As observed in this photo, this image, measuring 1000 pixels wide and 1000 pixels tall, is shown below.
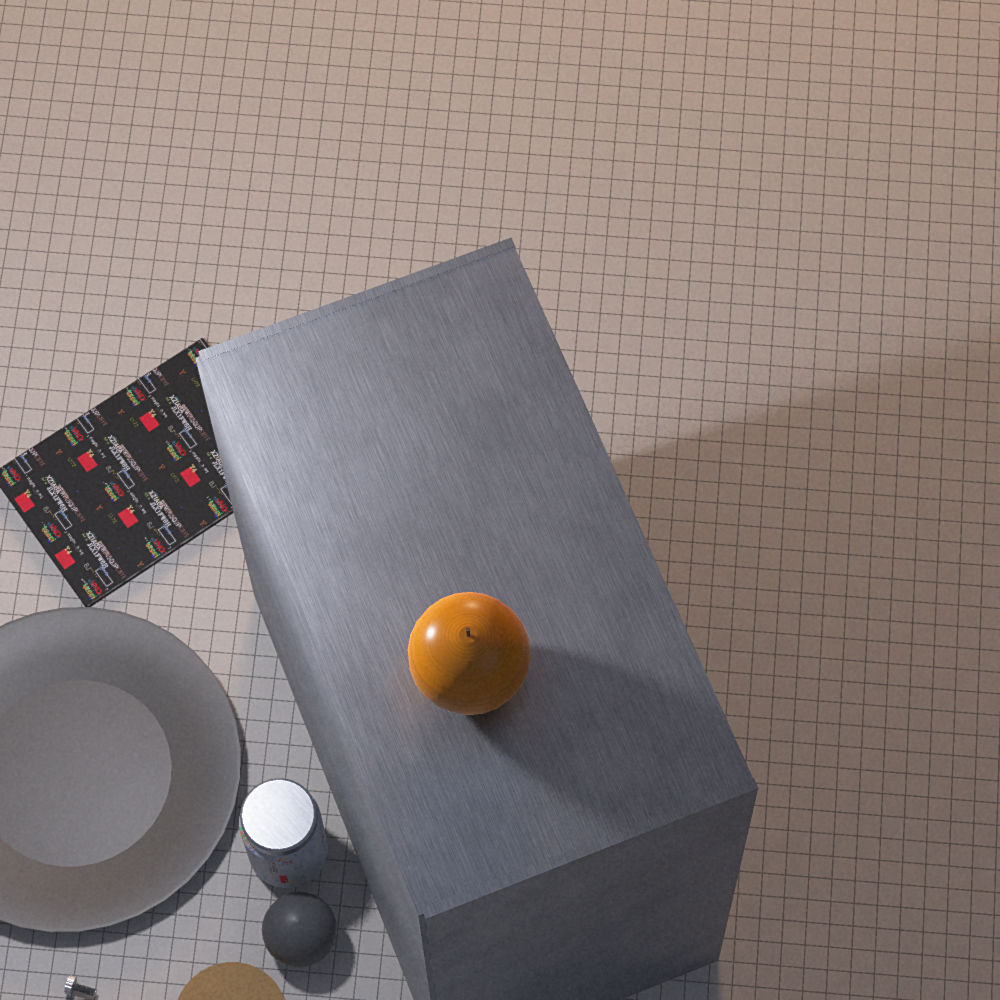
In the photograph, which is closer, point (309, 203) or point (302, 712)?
point (302, 712)

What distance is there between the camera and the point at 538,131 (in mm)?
2623

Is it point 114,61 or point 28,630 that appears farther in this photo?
point 114,61

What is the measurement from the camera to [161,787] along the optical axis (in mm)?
2409

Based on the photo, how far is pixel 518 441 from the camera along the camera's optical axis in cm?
202.1

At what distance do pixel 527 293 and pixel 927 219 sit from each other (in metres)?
0.635

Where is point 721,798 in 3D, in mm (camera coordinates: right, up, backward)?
(138, -185, -1929)

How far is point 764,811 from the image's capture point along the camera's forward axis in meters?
2.400

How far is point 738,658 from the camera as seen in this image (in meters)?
2.447

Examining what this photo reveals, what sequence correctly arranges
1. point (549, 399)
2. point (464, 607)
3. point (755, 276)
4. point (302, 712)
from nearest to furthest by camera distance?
point (464, 607) → point (549, 399) → point (302, 712) → point (755, 276)

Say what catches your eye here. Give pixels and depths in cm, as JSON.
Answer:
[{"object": "bolt", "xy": [77, 987], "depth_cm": 234.5}, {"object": "jar", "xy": [283, 833], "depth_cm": 229.2}]

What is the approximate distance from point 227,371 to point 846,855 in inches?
26.27

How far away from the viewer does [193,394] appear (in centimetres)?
252.6

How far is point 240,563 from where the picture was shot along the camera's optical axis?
8.141 ft

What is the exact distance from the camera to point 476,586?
6.508ft

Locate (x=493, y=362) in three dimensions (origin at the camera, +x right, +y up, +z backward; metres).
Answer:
(-0.004, 0.090, -2.042)

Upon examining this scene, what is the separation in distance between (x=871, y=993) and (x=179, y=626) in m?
0.611

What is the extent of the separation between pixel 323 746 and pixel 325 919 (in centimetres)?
14.2
